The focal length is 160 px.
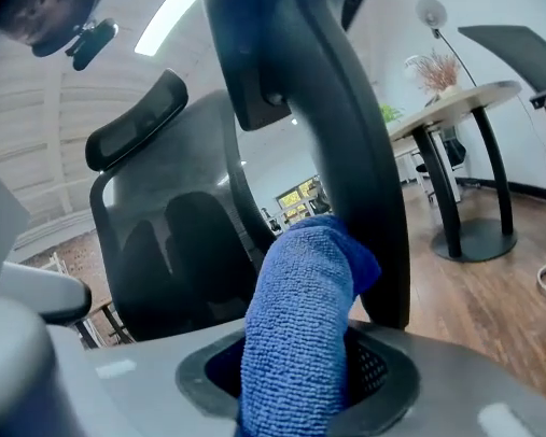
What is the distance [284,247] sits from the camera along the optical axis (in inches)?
3.29

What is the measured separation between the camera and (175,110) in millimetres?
357

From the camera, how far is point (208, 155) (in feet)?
1.113

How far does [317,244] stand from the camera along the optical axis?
0.256 ft

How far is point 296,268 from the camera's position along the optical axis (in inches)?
2.74

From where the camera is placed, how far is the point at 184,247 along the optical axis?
0.305 metres

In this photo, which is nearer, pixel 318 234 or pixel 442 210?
pixel 318 234

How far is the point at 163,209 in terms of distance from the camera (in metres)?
0.329

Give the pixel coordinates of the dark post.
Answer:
[354,180]

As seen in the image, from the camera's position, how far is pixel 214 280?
0.979 feet

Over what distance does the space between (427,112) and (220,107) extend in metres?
0.635

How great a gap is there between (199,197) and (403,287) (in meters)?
0.344

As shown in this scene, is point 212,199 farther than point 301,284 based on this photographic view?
Yes

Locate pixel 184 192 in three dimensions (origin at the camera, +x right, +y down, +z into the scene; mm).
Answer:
(-185, -57, 329)

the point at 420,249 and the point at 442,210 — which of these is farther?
the point at 420,249

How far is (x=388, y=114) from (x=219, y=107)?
2.826ft

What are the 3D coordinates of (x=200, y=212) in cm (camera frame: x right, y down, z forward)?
(-14.1, -1.3, 31.3)

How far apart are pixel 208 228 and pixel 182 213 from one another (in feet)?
0.234
